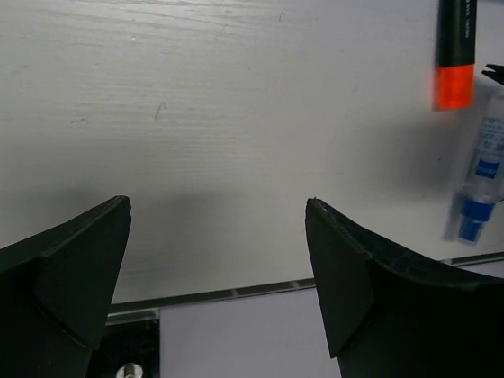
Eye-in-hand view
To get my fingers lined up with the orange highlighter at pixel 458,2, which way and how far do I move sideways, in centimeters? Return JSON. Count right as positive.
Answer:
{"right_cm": 16.9}
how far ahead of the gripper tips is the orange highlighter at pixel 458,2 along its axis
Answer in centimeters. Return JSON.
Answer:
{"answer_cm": 16.9}
